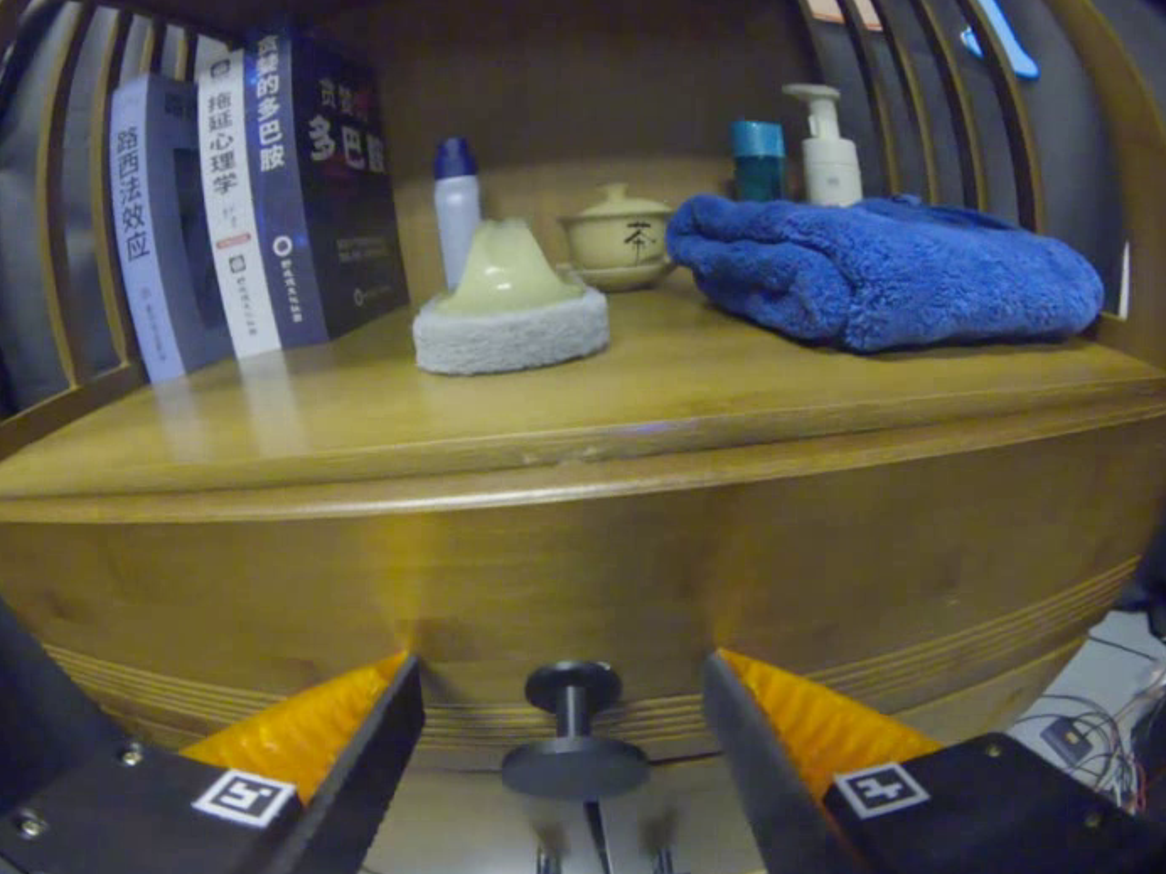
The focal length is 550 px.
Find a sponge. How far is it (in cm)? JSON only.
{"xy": [511, 305], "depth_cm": 18.0}
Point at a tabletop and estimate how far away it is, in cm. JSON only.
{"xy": [287, 458], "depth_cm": 13.2}
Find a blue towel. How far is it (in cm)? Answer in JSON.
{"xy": [885, 266], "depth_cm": 14.9}
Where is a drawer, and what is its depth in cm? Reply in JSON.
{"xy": [573, 590], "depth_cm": 12.9}
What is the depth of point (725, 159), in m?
0.398
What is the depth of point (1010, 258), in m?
0.150
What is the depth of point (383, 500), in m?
0.122
